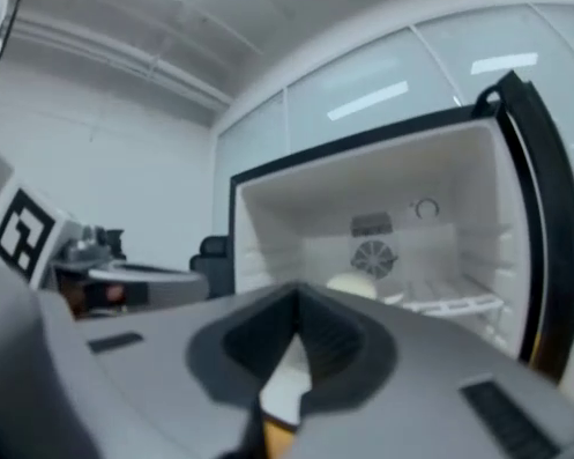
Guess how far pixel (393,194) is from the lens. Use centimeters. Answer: 32.1 centimeters.
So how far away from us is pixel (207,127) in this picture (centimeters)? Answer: 192.7 centimeters.
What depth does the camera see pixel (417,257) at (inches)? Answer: 11.6 inches.
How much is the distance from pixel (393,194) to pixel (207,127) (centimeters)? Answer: 240.4 centimeters.
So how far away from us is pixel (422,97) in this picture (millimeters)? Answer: 577 millimeters.
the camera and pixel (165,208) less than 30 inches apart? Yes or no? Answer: No.
